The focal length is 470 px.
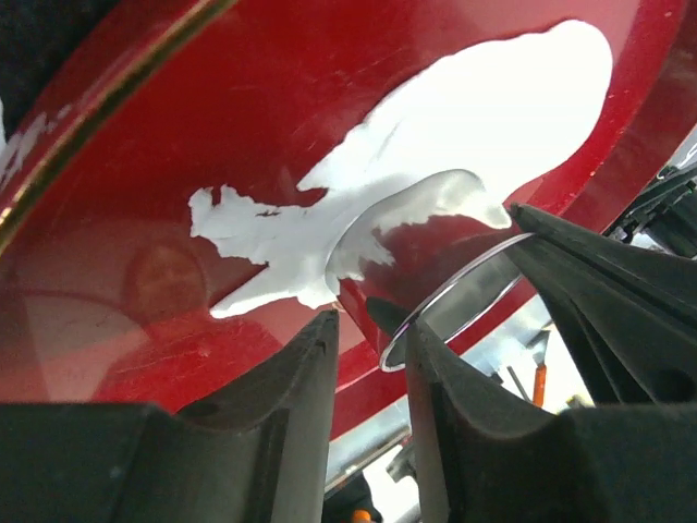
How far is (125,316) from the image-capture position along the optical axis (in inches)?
4.92

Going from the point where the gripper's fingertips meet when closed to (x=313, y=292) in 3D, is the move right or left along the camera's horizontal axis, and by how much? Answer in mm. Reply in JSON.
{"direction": "left", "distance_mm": 19}

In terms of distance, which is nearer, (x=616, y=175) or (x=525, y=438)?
(x=525, y=438)

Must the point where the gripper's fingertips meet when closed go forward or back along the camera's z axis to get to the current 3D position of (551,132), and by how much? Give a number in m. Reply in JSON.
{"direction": "forward", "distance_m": 0.023}

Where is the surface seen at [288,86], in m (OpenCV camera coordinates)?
(-0.012, -0.035, 0.094)

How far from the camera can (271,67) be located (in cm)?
8.9

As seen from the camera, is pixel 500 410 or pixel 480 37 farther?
pixel 480 37

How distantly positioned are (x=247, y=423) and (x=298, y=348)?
0.046 meters

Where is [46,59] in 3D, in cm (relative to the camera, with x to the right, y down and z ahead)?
(-4.6, -3.1, 7.4)

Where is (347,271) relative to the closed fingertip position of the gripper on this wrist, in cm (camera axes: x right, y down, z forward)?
(-0.6, -1.6, 0.5)

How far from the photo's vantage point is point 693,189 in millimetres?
446

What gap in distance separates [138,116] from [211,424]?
5.2 centimetres

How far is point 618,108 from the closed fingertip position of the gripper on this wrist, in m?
0.152

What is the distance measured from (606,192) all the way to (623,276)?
0.153 m

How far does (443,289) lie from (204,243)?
6.4cm

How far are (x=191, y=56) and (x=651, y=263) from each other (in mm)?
118

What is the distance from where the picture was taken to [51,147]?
6.3 centimetres

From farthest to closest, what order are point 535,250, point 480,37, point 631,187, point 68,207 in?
point 631,187, point 535,250, point 480,37, point 68,207

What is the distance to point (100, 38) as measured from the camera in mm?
69

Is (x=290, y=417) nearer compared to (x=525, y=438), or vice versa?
(x=525, y=438)

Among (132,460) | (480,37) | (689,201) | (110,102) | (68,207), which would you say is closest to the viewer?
(132,460)

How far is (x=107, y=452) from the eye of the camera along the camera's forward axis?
33 millimetres

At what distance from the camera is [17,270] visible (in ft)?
0.309

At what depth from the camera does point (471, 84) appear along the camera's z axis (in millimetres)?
126

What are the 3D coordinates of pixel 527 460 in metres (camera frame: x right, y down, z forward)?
(0.015, 0.017, 0.039)

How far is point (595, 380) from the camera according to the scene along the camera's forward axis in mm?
147

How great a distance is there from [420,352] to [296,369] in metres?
0.029
